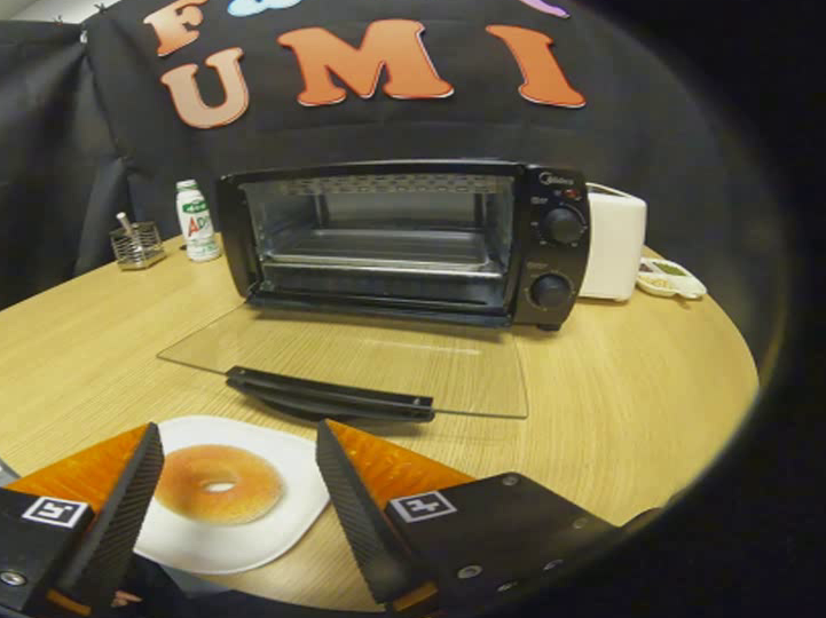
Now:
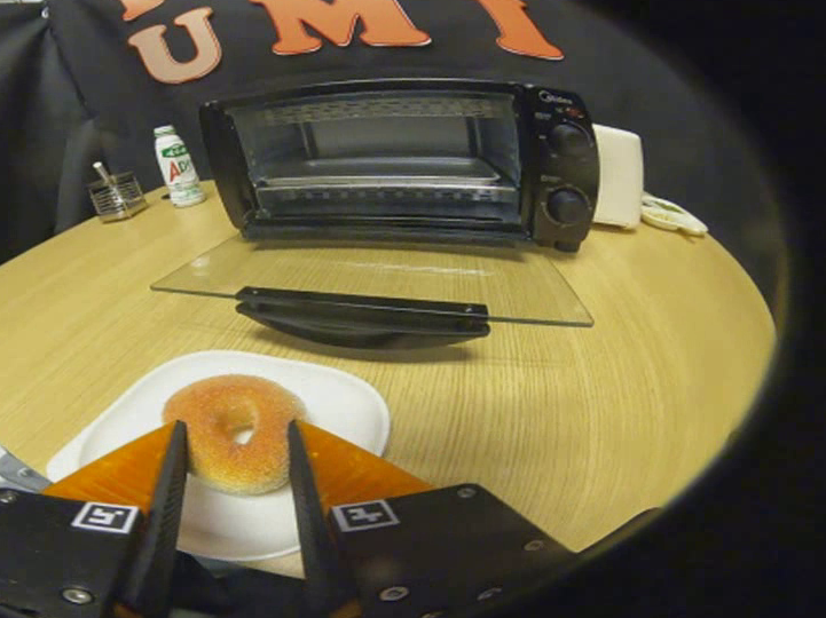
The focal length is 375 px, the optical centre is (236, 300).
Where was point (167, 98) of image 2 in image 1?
[194, 143]
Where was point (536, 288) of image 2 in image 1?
[503, 373]
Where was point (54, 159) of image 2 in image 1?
[81, 196]
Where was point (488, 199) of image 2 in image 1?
[474, 284]
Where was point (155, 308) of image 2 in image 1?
[159, 368]
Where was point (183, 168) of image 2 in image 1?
[202, 225]
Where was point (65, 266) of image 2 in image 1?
[83, 310]
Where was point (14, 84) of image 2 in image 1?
[49, 113]
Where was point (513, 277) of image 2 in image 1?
[485, 360]
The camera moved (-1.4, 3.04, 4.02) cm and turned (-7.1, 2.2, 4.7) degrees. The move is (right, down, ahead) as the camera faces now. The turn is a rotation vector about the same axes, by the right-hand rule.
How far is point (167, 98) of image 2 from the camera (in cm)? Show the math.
In image 1: (194, 143)
Lens distortion: too large to triangulate
Depth ~ 100.3 cm
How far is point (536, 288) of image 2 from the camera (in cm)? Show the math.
In image 1: (503, 373)
Lens distortion: too large to triangulate
Depth ~ 22.9 cm
